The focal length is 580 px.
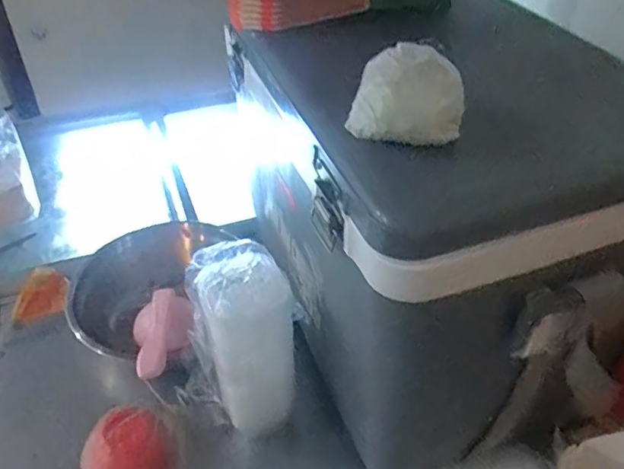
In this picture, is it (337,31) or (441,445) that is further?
(337,31)

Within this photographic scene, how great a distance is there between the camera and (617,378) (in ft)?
1.886

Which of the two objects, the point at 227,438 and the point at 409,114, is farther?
the point at 227,438

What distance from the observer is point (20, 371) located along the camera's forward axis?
850 millimetres

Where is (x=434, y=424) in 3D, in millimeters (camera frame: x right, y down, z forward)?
(122, 189, 575)

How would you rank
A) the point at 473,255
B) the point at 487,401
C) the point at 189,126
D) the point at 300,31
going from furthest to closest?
the point at 189,126 > the point at 300,31 > the point at 487,401 > the point at 473,255

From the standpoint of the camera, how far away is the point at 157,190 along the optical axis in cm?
118.4

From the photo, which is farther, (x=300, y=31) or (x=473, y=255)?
(x=300, y=31)

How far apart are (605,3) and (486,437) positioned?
50.3 cm

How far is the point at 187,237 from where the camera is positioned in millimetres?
789

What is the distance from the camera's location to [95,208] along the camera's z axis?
1.092 metres

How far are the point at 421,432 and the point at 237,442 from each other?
9.39 inches

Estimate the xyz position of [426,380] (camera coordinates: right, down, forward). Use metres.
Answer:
(0.113, 0.144, 0.571)

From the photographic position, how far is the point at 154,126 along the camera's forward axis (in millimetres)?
1089

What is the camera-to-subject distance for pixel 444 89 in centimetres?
41.2

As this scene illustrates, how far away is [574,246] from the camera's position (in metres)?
0.433

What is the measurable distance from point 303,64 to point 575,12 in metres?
0.329

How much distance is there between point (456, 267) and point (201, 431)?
43.6 centimetres

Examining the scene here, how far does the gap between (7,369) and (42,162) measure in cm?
40.1

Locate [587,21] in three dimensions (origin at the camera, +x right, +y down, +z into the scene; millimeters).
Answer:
(323, -249, 678)

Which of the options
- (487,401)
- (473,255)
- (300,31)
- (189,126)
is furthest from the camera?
(189,126)

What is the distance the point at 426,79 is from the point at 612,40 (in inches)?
15.11

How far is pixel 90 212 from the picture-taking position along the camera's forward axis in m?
1.067
